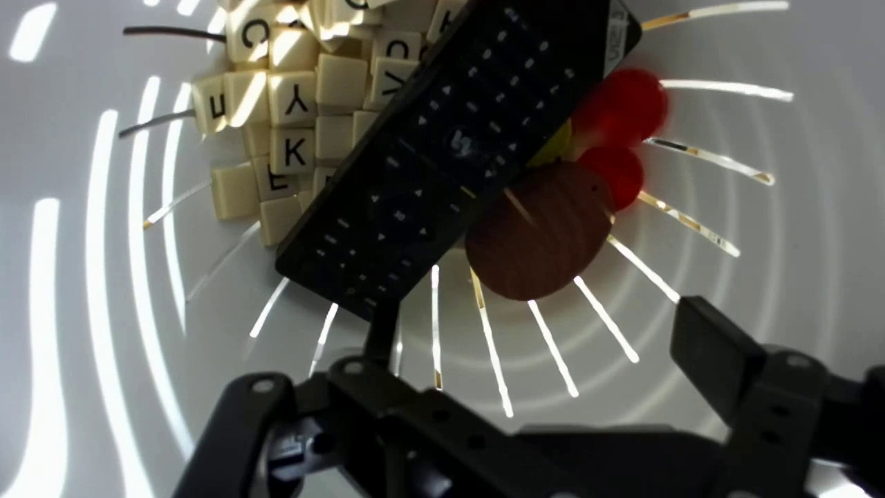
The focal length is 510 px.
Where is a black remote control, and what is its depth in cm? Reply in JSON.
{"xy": [442, 153], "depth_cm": 19.0}
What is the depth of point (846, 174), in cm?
15.5
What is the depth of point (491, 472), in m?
0.075
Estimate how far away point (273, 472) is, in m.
0.095
